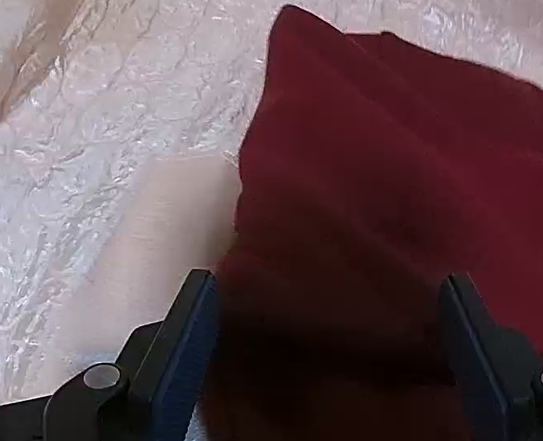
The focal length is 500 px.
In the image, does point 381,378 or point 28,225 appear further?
point 28,225

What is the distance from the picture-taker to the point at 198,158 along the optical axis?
0.629ft

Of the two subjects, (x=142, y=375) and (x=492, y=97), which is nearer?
(x=142, y=375)

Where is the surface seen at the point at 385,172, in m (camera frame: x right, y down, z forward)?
(0.037, -0.015, 0.156)

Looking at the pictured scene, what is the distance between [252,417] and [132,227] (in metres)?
0.08

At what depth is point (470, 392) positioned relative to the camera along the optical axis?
8.8 cm

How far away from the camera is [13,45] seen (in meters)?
0.20

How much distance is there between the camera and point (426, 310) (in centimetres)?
12.6

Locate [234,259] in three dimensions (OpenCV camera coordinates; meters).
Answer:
(-0.011, 0.012, 0.148)

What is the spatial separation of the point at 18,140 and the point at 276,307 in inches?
5.83

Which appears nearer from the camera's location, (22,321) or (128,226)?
(22,321)

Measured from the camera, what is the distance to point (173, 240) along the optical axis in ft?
0.55

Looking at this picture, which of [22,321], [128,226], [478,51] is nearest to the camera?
[22,321]

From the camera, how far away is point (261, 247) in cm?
14.8

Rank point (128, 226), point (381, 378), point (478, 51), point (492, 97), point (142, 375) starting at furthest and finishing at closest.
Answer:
point (478, 51)
point (492, 97)
point (128, 226)
point (381, 378)
point (142, 375)

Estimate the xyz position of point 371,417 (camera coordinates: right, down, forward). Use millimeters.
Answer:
(24, 51, 119)

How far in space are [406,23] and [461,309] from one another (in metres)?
0.24

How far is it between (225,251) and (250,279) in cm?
2.8

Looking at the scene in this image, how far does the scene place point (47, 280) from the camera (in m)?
0.16

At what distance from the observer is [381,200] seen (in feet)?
0.49

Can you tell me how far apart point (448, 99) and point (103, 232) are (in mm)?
165

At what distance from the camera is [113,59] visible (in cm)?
24.2

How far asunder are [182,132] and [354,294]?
0.366 feet
